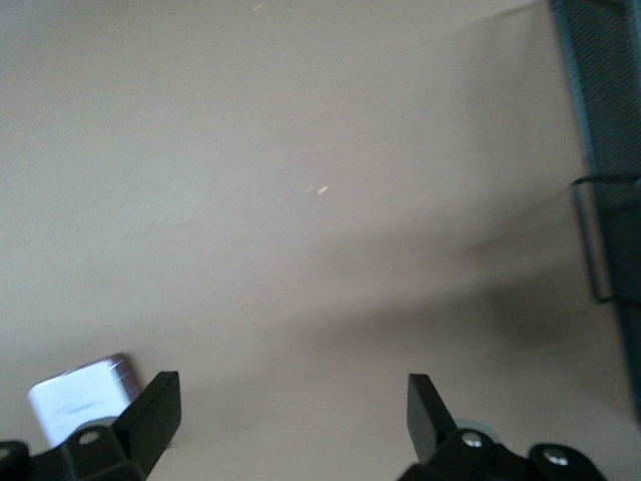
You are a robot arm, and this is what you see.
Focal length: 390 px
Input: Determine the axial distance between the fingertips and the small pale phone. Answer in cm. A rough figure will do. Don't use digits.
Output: Thirteen centimetres
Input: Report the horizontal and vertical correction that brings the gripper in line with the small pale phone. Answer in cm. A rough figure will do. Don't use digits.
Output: Left by seventeen centimetres / down by seven centimetres
